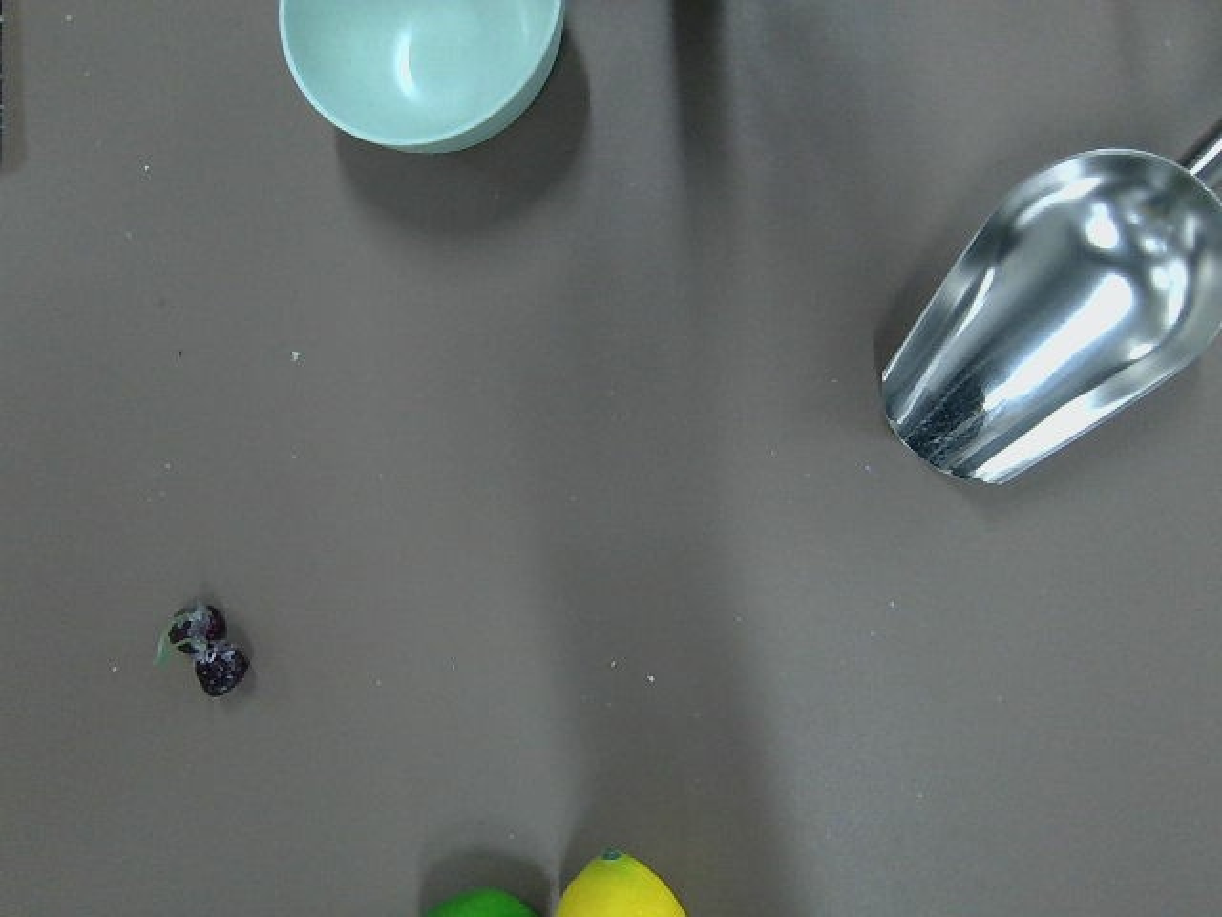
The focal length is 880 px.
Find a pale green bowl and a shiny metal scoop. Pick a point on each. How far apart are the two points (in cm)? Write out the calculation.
Pale green bowl: pixel (409, 75), depth ≈ 44.4 cm
Shiny metal scoop: pixel (1083, 295), depth ≈ 36.6 cm
Difference in the image plane ≈ 32.2 cm
Depth difference = 44.4 − 36.6 = 7.8 cm
Straight-line distance = √(difference in the image plane² + depth difference²) = √(32.2² + 7.8²) = 33.1 cm
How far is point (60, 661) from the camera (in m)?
0.488
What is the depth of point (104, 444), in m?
0.484
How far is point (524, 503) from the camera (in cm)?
43.8
